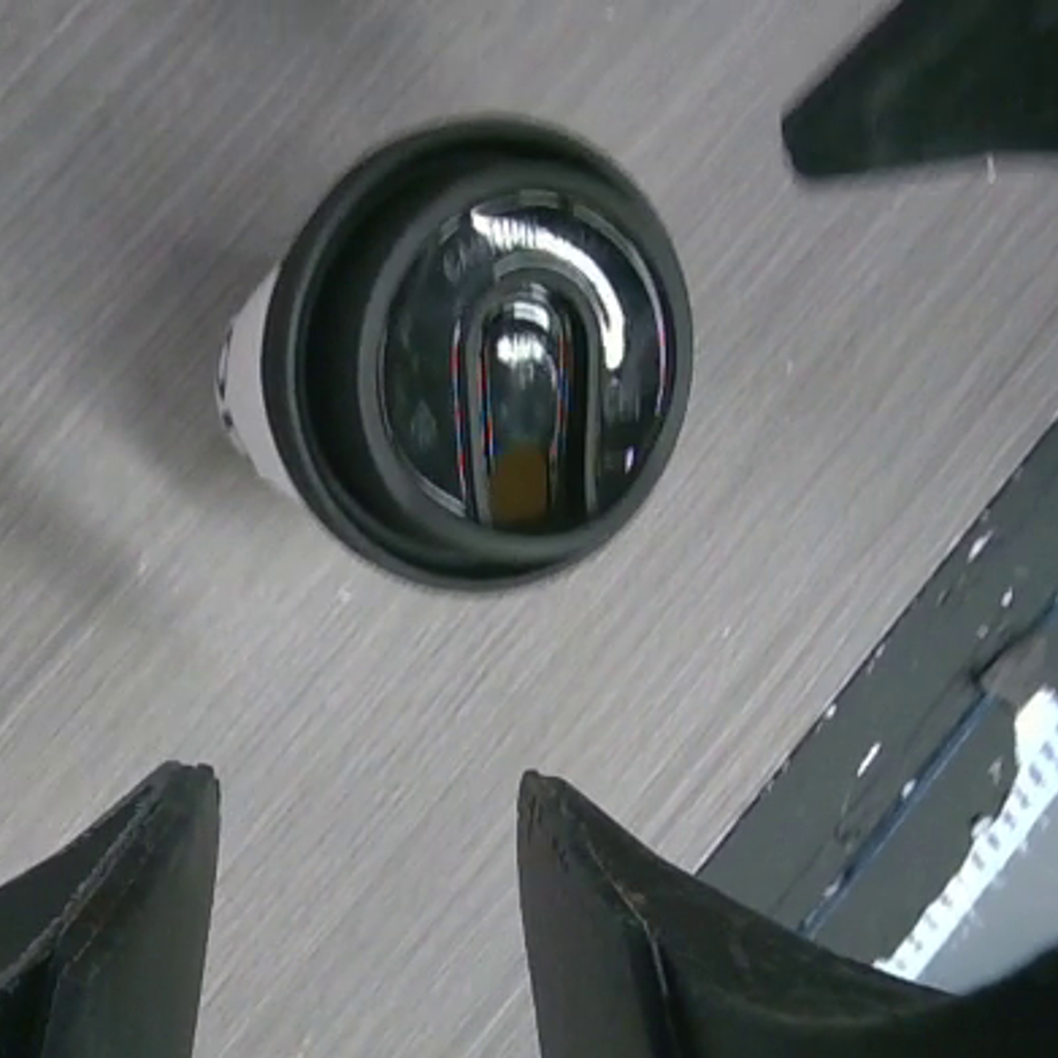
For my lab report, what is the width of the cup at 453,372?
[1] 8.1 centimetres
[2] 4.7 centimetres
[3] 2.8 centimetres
[1]
